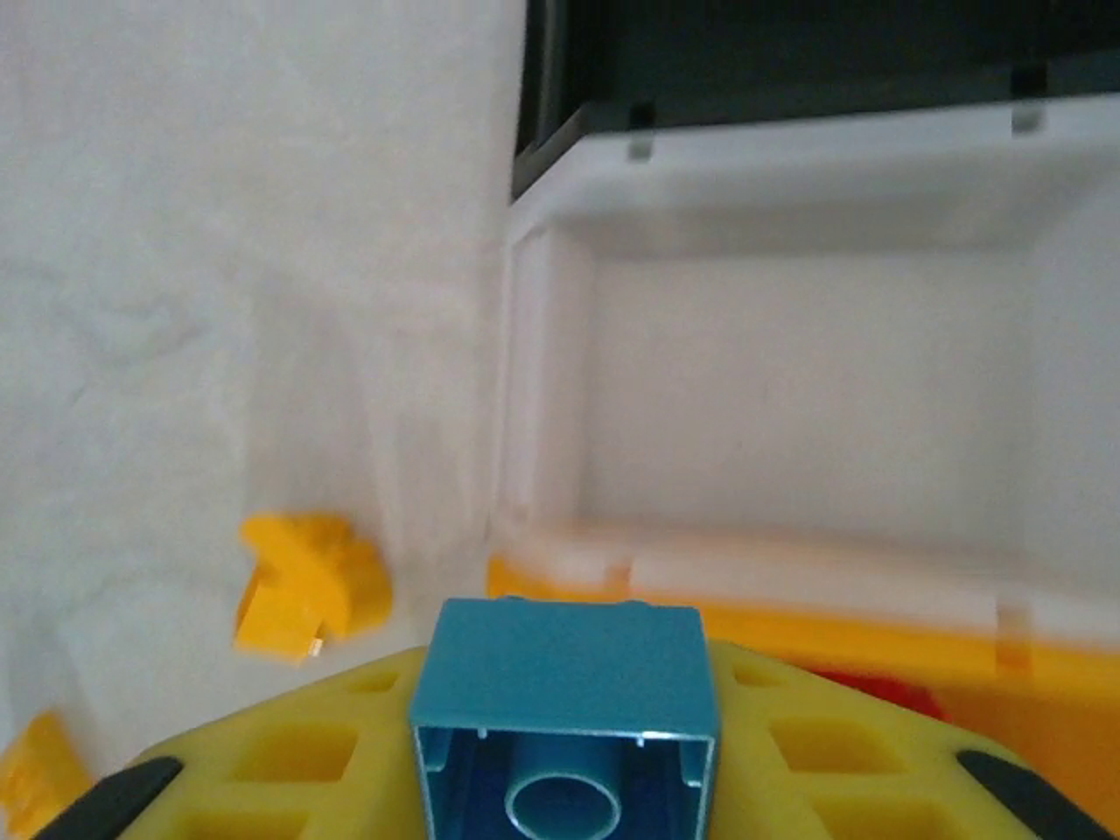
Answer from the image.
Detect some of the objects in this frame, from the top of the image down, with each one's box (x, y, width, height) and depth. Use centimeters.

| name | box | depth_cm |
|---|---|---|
| black plastic bin | [513, 0, 607, 198] | 25.4 |
| white plastic bin | [494, 96, 626, 550] | 23.4 |
| yellow toy block | [242, 513, 150, 126] | 25.8 |
| yellow toy block | [234, 567, 90, 95] | 27.1 |
| yellow toy block | [0, 710, 93, 130] | 31.2 |

